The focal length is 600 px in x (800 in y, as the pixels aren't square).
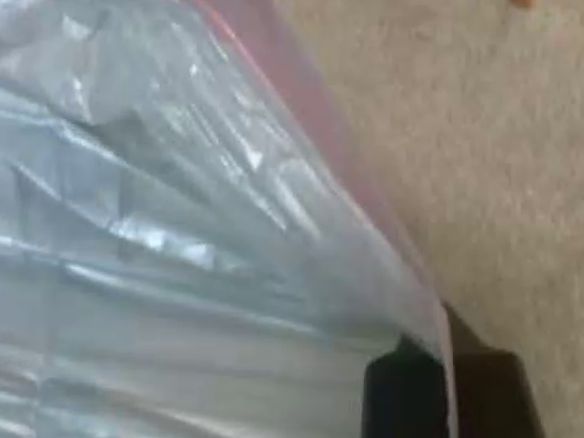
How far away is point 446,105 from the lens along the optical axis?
0.435 metres

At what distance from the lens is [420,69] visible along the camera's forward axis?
1.490 feet

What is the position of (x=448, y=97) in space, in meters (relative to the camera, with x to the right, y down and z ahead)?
(0.115, -0.067, 0.437)

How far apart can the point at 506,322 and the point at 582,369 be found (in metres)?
0.052

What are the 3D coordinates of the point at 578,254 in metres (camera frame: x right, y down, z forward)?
(0.182, 0.016, 0.361)

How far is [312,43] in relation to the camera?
507mm

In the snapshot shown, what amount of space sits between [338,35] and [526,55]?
15.2cm

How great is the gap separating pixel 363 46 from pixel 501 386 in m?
0.397

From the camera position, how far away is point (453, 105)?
433 millimetres

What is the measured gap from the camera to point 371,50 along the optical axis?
1.571 ft

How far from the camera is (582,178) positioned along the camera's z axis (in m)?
0.375

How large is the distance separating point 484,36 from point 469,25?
0.57 inches

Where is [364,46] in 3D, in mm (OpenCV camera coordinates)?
(58, -102, 484)

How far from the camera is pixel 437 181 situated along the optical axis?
1.379 feet

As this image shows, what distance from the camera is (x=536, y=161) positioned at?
0.393 m

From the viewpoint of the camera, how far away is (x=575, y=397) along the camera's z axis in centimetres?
33.4
